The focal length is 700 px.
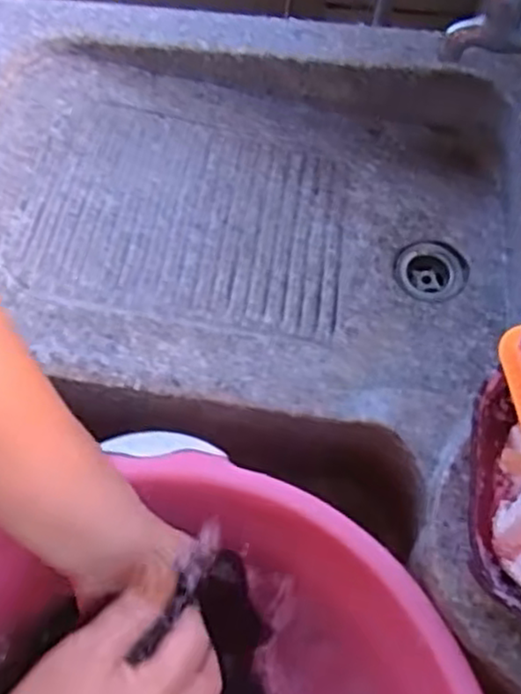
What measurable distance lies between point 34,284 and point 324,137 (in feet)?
0.994

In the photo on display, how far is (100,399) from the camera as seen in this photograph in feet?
1.751

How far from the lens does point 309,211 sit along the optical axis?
0.634 metres

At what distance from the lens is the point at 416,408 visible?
500mm

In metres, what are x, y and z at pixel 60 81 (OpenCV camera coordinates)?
(-0.182, -0.245, 0.643)

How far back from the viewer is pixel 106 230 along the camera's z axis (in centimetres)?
59.1

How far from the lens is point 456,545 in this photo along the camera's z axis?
0.433 metres

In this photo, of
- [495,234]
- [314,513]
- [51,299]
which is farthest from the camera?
[495,234]

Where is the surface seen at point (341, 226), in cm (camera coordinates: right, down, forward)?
(7.5, -11.2, 63.3)

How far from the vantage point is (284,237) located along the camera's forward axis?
0.620 m

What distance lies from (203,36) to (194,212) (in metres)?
0.171

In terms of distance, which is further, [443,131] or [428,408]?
[443,131]

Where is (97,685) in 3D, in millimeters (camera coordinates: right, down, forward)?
(-84, 176, 403)

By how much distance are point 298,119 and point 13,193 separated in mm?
274

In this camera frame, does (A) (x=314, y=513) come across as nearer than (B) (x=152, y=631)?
No

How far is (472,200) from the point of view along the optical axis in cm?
64.9

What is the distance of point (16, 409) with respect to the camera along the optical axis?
1.289 ft

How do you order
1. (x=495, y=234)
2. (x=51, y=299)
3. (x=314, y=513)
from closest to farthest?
1. (x=314, y=513)
2. (x=51, y=299)
3. (x=495, y=234)

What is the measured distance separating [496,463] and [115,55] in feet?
1.634

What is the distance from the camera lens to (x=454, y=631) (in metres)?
0.435

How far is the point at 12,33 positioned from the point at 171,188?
214mm

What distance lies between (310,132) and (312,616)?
0.429 metres

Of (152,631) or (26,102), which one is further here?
(26,102)
